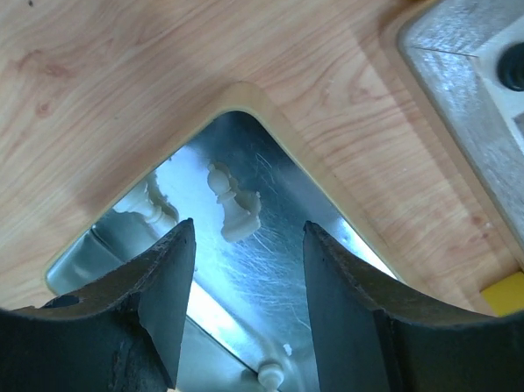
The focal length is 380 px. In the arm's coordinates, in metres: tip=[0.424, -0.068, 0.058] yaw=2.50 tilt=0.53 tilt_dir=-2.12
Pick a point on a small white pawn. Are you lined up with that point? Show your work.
Small white pawn: at (135, 203)
Where the gripper would land: (253, 194)
Offset right in the picture: about -0.056 m
Offset up in the picture: about -0.004 m
Picture right, in the arm's axes = (cos(yaw), sin(yaw)) = (cos(2.50), sin(2.50)) = (-0.801, 0.598)
Picture up, in the arm's axes = (-sin(yaw), cos(yaw)) = (-0.598, -0.801)
Move = offset right * picture right + offset up * picture up = -0.056 * (-0.801, 0.598) + (-0.004) * (-0.598, -0.801) = (0.047, -0.030) m
New position = tip + move = (0.424, -0.068) + (0.047, -0.030) = (0.471, -0.098) m
Length of the move = sqrt(0.047^2 + (-0.030)^2) = 0.056 m
Lined up (within 0.02 m)? 0.056 >= 0.02, so no
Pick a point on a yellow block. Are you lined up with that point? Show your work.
Yellow block: at (513, 295)
Where the gripper would land: (253, 194)
Offset right in the picture: about 0.138 m
Offset up in the picture: about -0.054 m
Picture right, in the arm's axes = (cos(yaw), sin(yaw)) = (cos(2.50), sin(2.50)) = (-0.801, 0.598)
Picture up, in the arm's axes = (-sin(yaw), cos(yaw)) = (-0.598, -0.801)
Move = offset right * picture right + offset up * picture up = 0.138 * (-0.801, 0.598) + (-0.054) * (-0.598, -0.801) = (-0.078, 0.126) m
New position = tip + move = (0.424, -0.068) + (-0.078, 0.126) = (0.346, 0.058) m
Length of the move = sqrt((-0.078)^2 + 0.126^2) = 0.148 m
Lined up (within 0.02 m)? 0.148 >= 0.02, so no
